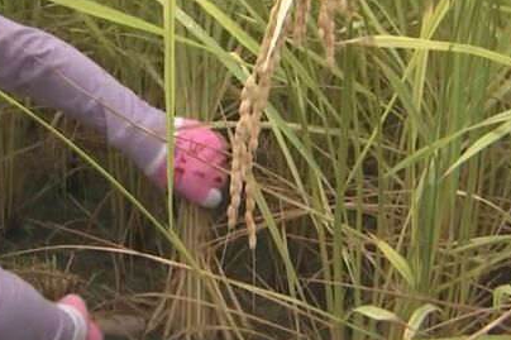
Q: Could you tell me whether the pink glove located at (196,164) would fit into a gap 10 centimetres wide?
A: Yes.
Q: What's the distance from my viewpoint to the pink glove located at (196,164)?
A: It's roughly 167 centimetres from the lens.
